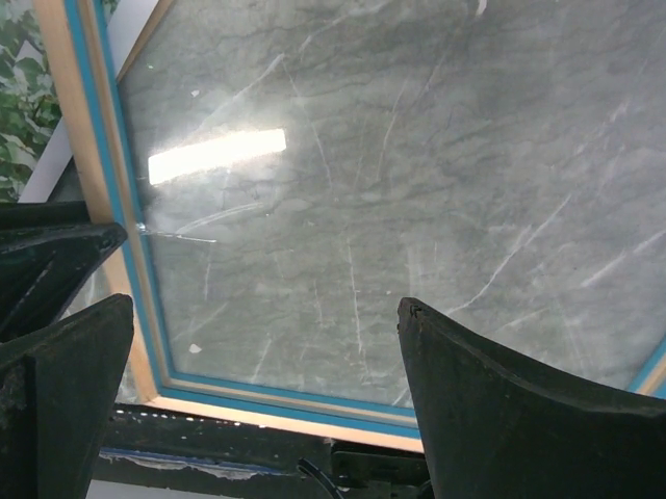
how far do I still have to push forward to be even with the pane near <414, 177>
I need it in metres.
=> Roughly 0.089 m.
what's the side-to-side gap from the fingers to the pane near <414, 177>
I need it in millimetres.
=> From here, 71 mm right.
